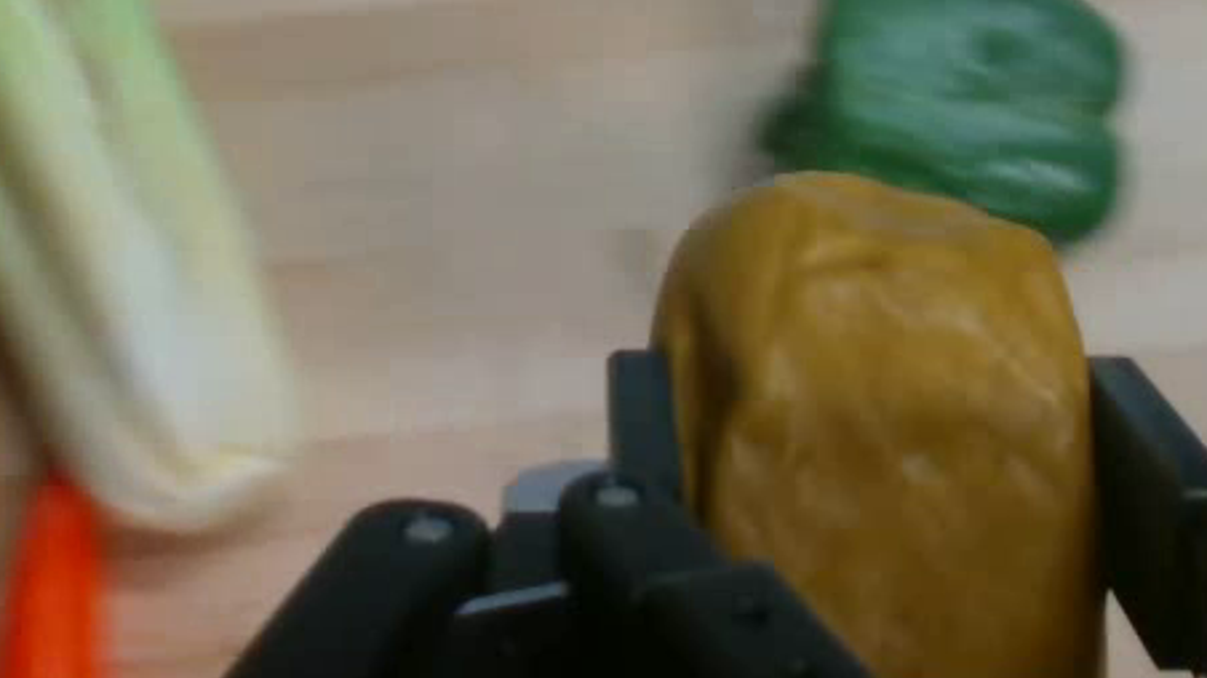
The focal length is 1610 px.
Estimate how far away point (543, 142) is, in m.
0.445
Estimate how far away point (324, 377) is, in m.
0.426
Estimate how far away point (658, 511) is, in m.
0.130
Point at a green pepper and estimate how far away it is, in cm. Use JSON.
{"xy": [965, 94], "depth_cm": 38.7}
